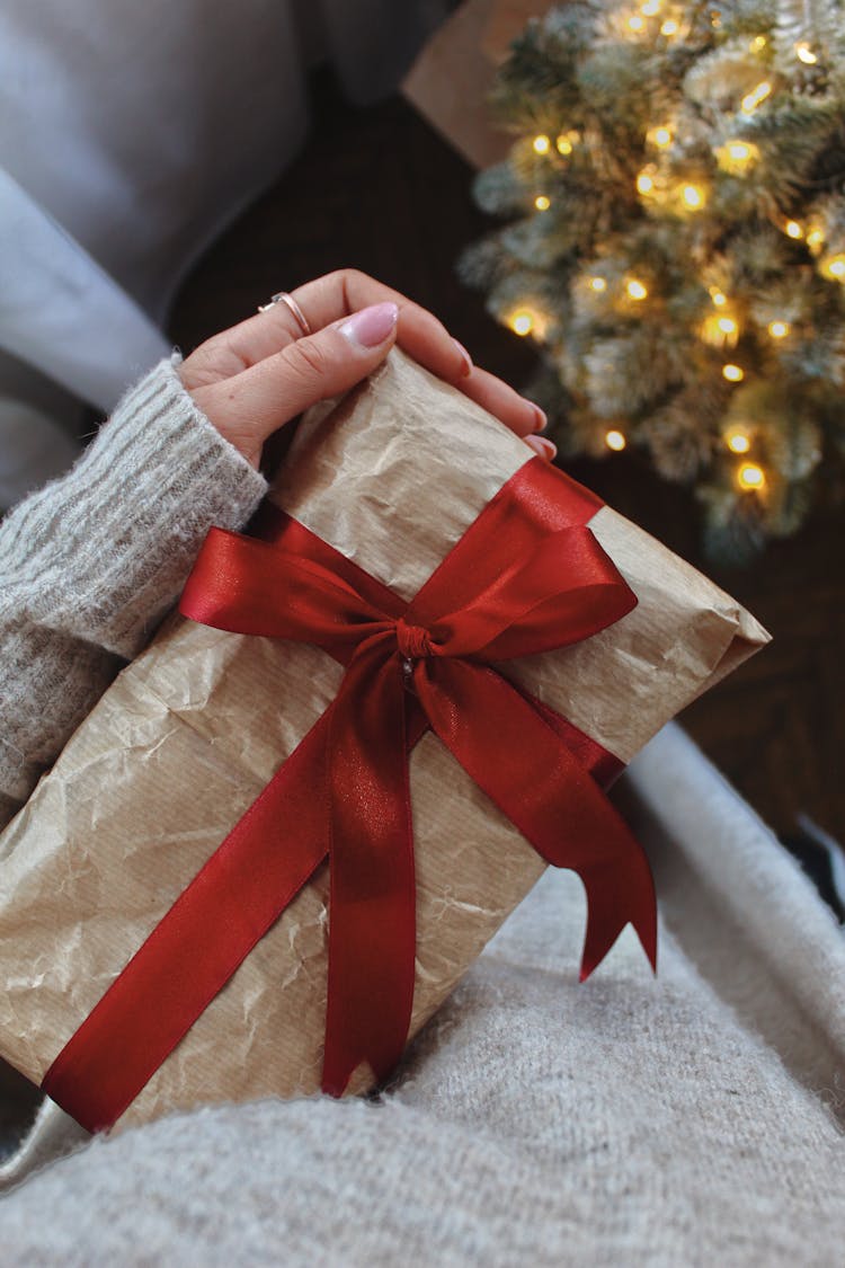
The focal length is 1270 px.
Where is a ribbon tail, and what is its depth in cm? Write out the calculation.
Location: (367, 872)
Endpoints: (341, 1093), (379, 637)
Size in the image = √((379 - 341)² + (1093 - 637)²) = 458 px
Real size ≈ 14.0 cm
Distance from the camera = focal length · real size / size in the image = 1270 · 14.0 / 458 = 38.8 cm
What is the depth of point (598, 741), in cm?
39.4
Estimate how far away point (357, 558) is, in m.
0.397
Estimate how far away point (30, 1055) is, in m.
0.397
